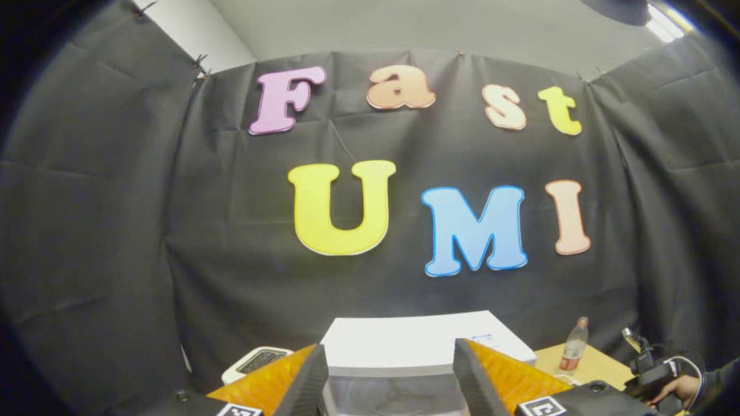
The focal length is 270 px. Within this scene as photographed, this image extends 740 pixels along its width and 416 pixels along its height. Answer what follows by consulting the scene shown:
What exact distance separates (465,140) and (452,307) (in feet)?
2.10

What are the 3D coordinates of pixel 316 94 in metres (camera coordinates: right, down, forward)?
(-0.205, -0.491, 0.913)

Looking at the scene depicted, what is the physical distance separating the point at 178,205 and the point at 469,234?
1017 mm

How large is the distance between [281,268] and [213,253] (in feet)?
0.83

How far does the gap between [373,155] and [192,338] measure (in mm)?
1008

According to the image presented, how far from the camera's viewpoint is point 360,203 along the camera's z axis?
0.83m

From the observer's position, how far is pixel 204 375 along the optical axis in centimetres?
67.3

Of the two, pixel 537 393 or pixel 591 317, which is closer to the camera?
pixel 537 393

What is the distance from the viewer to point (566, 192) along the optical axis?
2.626 feet

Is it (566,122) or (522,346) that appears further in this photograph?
(566,122)

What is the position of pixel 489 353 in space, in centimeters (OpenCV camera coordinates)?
(6.4, 8.7, 11.1)

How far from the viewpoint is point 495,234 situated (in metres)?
0.79

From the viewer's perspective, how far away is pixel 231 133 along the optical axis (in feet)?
2.86

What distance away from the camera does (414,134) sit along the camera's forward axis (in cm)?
86.3

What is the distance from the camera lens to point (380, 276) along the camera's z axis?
2.562ft

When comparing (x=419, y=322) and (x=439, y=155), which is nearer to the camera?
(x=419, y=322)

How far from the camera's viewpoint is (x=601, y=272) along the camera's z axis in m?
0.71

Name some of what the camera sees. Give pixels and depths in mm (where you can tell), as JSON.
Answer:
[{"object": "white microwave", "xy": [424, 343], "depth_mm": 461}, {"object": "bottle", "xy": [572, 347], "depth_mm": 459}, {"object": "glass turntable", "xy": [394, 404]}]
